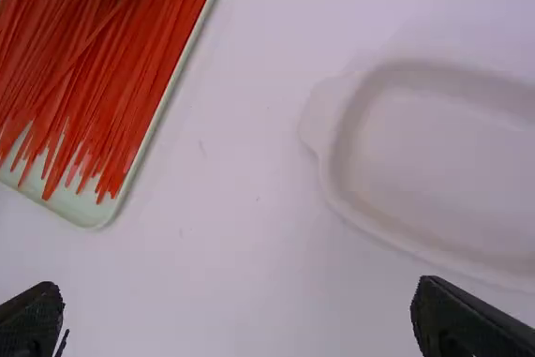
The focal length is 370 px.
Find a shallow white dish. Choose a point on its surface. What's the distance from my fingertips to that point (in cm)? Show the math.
Where the fingertips would meet: pixel (239, 300), depth: about 9.5 cm
Shallow white dish: pixel (423, 142), depth: about 30.0 cm
Ahead = object depth - fingertip depth = 30.0 - 9.5 = 20.5 cm
Right of the fingertips: about 15.3 cm
Down from the fingertips: about -5.3 cm
Distance = sqrt(ahead^2 + right^2 + down^2) = sqrt(20.5^2 + 15.3^2 + (-5.3)^2) = 26.1 cm
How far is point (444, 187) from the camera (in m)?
0.291
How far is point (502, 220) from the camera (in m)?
0.277
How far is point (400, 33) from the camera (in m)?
0.320
